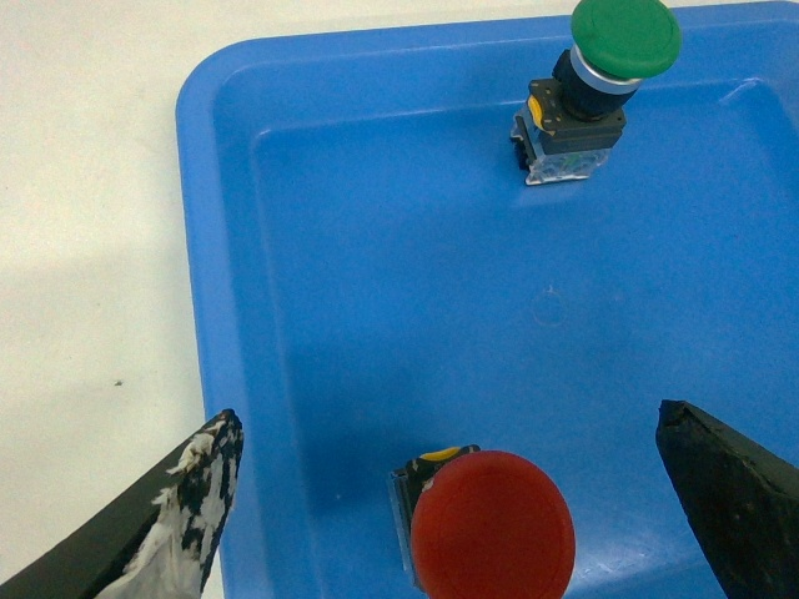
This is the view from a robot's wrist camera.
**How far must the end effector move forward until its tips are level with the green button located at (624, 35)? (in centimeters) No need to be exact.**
about 12 centimeters

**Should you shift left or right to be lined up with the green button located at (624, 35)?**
right

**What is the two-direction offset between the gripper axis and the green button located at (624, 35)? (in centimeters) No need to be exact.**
7 centimeters right and 7 centimeters up

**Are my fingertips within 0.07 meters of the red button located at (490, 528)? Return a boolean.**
true

